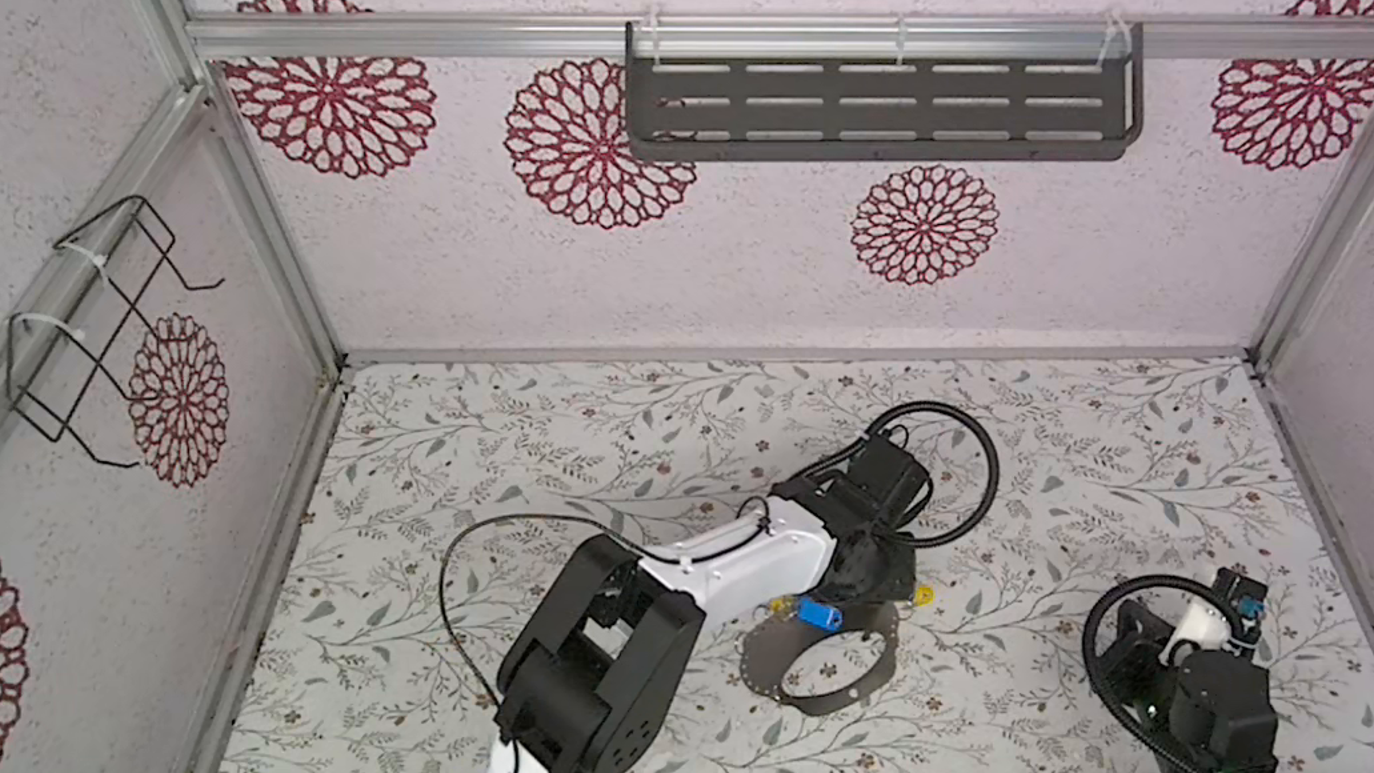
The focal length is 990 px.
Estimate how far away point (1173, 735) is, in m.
0.715
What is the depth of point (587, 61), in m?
0.990
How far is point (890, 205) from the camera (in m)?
1.126
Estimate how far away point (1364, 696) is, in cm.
95.1
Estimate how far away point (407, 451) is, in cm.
114.7
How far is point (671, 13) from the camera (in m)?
0.944
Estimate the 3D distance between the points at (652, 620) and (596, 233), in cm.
67.0
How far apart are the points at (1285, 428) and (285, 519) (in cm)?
121.1
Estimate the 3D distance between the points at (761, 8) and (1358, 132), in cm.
64.6
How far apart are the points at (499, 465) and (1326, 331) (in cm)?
98.9
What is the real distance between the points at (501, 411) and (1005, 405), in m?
0.605
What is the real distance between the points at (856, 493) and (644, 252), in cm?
48.5
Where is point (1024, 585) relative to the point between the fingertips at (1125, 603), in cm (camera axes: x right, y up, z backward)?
-5.5, -0.3, -13.7
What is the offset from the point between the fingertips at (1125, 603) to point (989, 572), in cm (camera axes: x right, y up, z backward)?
-8.8, 1.0, -14.7
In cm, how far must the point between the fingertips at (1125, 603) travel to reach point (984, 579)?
17.2
